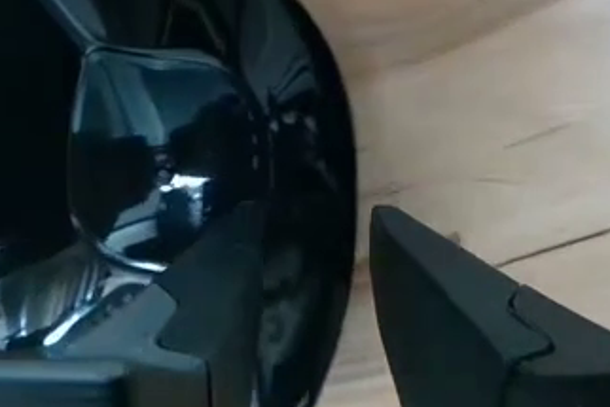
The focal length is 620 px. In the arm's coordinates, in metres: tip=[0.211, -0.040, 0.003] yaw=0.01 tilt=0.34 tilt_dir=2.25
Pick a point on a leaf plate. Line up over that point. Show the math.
Leaf plate: at (133, 125)
Where the gripper would land: (327, 229)
Error right in the picture ≈ -0.038 m
Error up in the picture ≈ 0.019 m
Picture right, in the arm's axes = (cos(yaw), sin(yaw)) = (cos(0.01), sin(0.01)) = (1.000, 0.010)
Picture up, in the arm's axes = (-sin(yaw), cos(yaw)) = (-0.010, 1.000)
Move = error right × picture right + error up × picture up = -0.038 × (1.000, 0.010) + 0.019 × (-0.010, 1.000) = (-0.038, 0.019) m
New position = tip + move = (0.211, -0.040) + (-0.038, 0.019) = (0.173, -0.021) m
Distance to move = √((-0.038)² + 0.019²) = 0.042 m
Lined up before the move (within 0.02 m)? 0.042 ≥ 0.02, so no
